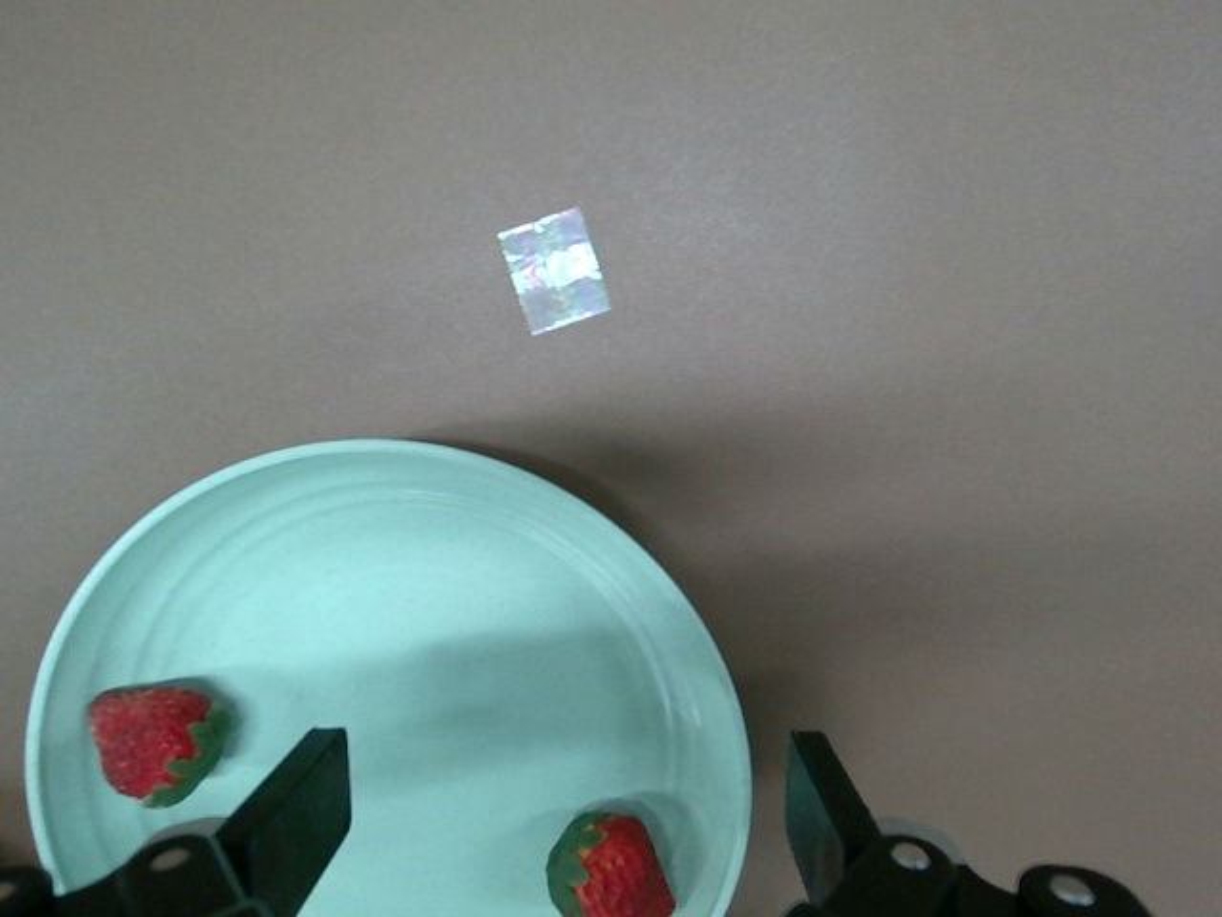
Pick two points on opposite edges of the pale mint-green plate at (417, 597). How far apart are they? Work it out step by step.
True size ≈ 18.6 cm
Edge pixels: (39, 679), (728, 679)
Size in pixels = 728 − 39 = 689 px
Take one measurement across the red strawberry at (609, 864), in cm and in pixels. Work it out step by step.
True size ≈ 3.2 cm
Edge pixels: (548, 864), (659, 864)
Size in pixels = 659 − 548 = 111 px
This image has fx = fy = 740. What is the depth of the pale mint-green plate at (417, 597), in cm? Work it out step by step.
Depth = focal length × true size / size in pixels = 740 × 18.6 / 689 = 20.0 cm
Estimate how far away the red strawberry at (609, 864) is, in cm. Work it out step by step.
Depth = focal length × true size / size in pixels = 740 × 3.2 / 111 = 21.3 cm
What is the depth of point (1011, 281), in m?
0.21
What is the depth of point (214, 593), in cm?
21.5
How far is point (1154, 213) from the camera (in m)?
0.20
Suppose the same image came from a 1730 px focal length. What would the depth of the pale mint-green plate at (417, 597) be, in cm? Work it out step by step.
Depth = focal length × true size / size in pixels = 1730 × 18.6 / 689 = 46.7 cm
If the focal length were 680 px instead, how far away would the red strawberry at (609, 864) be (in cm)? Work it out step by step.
Depth = focal length × true size / size in pixels = 680 × 3.2 / 111 = 19.6 cm
